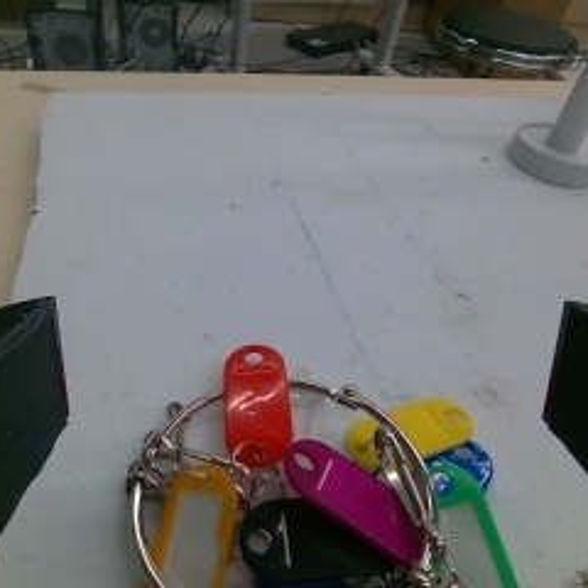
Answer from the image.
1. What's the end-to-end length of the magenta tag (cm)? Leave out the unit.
4.4
